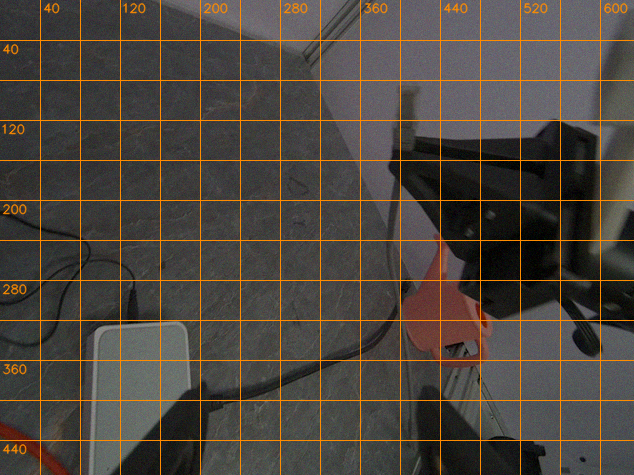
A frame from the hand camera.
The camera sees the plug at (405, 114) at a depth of 177 mm.
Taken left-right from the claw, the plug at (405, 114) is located 58 mm right.
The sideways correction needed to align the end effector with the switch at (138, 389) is 121 mm left.
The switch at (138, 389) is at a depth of 235 mm.
